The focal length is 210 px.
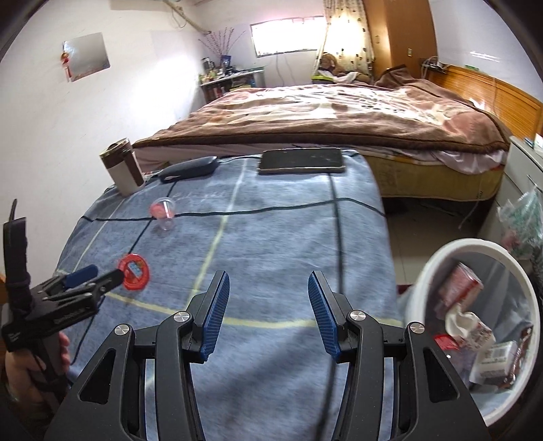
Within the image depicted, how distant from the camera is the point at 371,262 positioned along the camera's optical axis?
194 mm

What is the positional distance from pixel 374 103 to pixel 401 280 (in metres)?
0.946

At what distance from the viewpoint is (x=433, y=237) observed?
73.2 cm

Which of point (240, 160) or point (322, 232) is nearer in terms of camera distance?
point (322, 232)

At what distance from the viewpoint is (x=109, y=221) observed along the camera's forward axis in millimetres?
372

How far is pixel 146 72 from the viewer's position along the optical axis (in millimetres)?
1257

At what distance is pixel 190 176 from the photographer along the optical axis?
1.357ft

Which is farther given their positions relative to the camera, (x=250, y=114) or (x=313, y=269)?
(x=250, y=114)

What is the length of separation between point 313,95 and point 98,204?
134.7 cm

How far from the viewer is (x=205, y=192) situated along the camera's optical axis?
0.357 meters

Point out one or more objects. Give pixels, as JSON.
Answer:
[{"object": "bin", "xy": [469, 322]}]

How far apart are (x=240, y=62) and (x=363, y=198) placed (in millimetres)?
2856

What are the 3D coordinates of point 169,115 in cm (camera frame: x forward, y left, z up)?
(169.0, 95.0, 107.4)

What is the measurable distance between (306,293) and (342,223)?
97 millimetres

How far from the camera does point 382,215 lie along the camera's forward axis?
261 millimetres

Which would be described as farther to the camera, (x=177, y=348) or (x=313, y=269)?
(x=313, y=269)

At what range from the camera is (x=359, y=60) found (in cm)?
175.7

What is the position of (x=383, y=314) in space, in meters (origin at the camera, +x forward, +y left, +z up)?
(0.154, -0.105, -0.080)
